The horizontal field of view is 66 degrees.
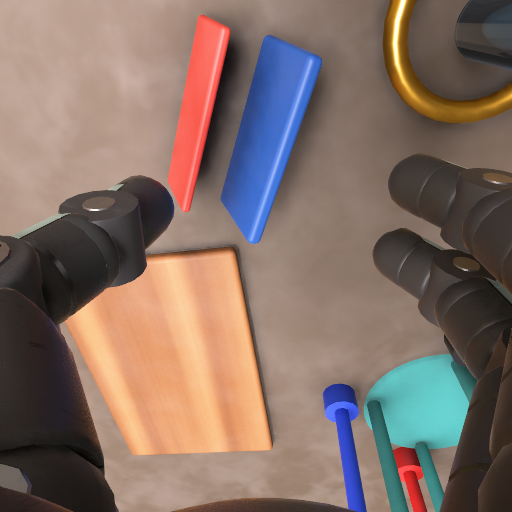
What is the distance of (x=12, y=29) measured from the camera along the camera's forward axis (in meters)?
0.203

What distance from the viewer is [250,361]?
0.307m

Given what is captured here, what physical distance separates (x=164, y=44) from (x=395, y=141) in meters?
0.136

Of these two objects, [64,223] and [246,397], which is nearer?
[64,223]

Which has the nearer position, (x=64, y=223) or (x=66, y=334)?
(x=64, y=223)

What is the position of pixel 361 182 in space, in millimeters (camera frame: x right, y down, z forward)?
(64, -45, 237)

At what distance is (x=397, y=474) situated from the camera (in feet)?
0.916

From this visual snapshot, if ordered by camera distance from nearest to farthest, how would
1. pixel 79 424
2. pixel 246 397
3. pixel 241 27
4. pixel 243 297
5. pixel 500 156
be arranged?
pixel 79 424 → pixel 241 27 → pixel 500 156 → pixel 243 297 → pixel 246 397

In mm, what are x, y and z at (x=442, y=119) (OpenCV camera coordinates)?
(99, -72, 207)

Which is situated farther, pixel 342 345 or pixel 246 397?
pixel 246 397

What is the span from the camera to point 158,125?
0.225 meters

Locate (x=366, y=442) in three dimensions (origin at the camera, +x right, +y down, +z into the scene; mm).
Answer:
(104, 176, 369)

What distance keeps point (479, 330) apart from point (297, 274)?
166 mm

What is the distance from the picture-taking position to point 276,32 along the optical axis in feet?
0.650

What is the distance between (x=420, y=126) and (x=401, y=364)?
0.188 metres

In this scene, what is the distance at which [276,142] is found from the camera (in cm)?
18.3

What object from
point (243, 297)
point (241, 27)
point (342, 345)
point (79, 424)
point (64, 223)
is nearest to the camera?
point (79, 424)

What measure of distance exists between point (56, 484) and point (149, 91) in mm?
207

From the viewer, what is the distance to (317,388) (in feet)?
1.095

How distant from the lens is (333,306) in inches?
11.31

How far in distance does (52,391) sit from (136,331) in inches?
9.46

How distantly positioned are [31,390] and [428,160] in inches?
5.09

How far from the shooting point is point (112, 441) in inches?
15.27
